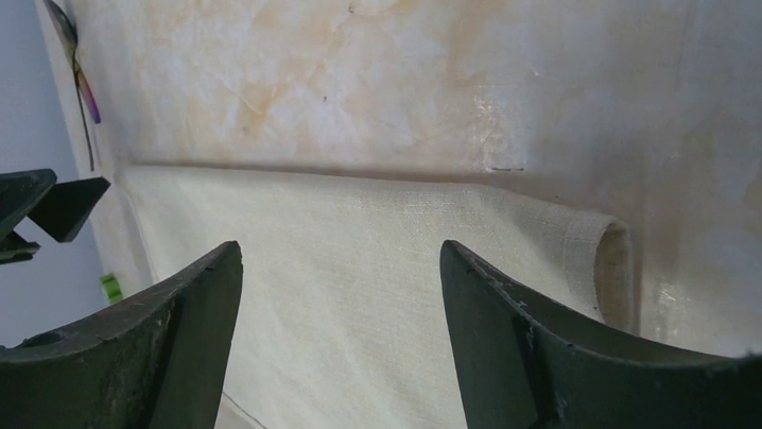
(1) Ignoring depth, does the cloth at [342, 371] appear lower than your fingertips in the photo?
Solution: Yes.
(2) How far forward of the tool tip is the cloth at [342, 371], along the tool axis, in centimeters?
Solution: The cloth at [342, 371]: 1.7 centimeters.
